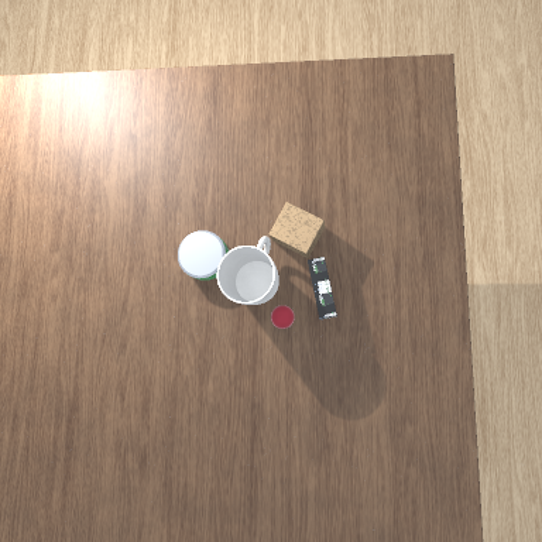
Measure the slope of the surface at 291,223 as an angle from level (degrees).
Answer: 0
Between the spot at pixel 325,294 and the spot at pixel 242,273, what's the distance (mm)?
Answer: 159
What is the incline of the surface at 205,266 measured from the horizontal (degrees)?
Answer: 1
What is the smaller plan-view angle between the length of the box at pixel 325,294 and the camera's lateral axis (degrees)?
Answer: 79
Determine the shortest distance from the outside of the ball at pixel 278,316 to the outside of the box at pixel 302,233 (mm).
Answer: 92
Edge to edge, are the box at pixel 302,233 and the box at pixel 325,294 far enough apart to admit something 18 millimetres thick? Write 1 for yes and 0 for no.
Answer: 0
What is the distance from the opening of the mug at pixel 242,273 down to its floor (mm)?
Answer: 91
